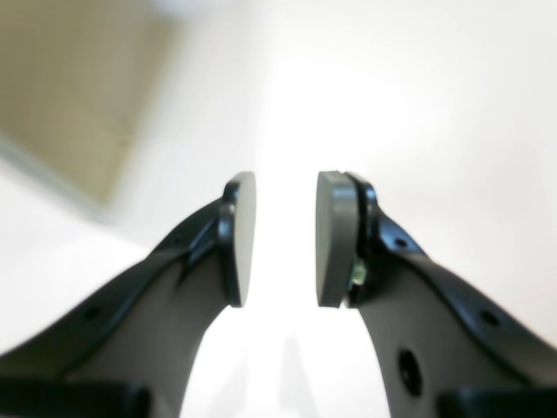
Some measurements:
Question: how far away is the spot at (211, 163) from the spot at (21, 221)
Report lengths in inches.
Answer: 9.0 inches

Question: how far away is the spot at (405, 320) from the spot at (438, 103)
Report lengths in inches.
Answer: 12.5 inches

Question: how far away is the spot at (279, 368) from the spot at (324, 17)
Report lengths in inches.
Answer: 18.3 inches

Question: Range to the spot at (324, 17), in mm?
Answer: 460 millimeters

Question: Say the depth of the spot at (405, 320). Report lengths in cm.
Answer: 7.5 centimeters

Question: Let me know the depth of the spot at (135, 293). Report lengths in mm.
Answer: 65 millimeters

